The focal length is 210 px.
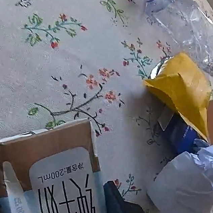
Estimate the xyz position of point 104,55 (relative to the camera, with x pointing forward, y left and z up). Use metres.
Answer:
(0.170, 0.000, 0.042)

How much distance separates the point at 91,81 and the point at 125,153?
0.204ft

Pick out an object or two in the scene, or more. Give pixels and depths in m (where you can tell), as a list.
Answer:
- crushed clear plastic bottle (182,22)
- yellow wrapper (178,86): 0.176 m

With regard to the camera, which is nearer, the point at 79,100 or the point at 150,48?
the point at 79,100

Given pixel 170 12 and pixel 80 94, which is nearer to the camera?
pixel 80 94

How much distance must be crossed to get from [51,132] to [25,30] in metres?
0.082

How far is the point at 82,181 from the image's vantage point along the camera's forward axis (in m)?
0.100

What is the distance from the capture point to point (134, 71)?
188mm

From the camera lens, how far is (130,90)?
180 millimetres

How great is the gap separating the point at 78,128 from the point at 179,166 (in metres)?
0.093

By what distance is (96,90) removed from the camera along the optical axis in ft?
0.518

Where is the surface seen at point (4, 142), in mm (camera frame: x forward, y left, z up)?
(88, 48, -16)

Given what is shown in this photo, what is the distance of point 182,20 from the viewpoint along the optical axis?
222 mm

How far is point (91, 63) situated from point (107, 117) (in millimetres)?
43

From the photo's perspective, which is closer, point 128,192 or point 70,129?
point 70,129

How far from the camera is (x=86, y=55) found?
159 mm

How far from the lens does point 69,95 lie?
0.144m

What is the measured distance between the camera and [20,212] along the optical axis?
0.282 ft
